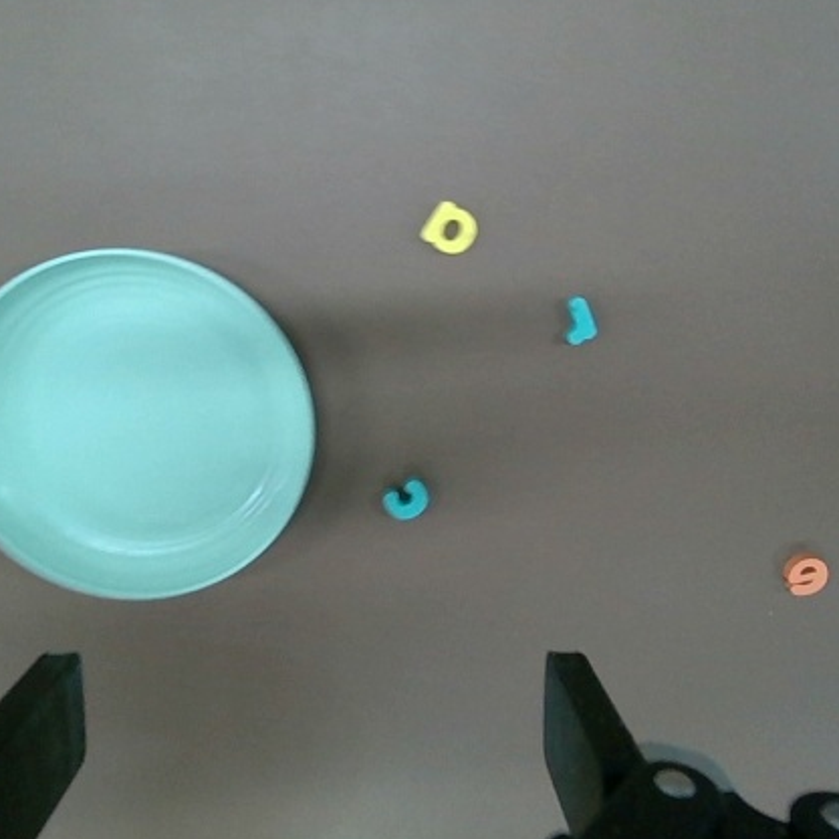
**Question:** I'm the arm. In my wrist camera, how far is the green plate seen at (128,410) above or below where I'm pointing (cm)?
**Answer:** 1.8 up

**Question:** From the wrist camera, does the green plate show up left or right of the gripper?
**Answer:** left

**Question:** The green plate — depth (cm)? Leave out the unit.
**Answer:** 43.6

